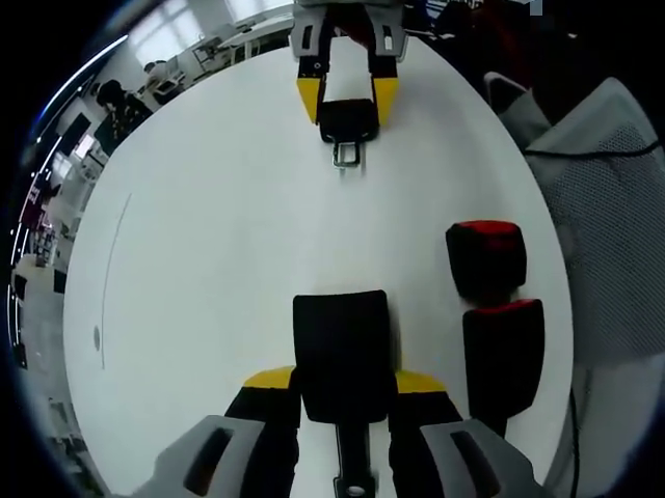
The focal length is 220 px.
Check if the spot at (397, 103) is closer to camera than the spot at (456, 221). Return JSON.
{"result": false}
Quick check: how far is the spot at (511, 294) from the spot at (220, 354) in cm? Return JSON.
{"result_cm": 21.5}
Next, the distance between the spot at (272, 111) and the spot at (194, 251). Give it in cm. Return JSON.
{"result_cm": 18.4}
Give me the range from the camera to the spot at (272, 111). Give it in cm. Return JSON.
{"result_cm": 20.8}
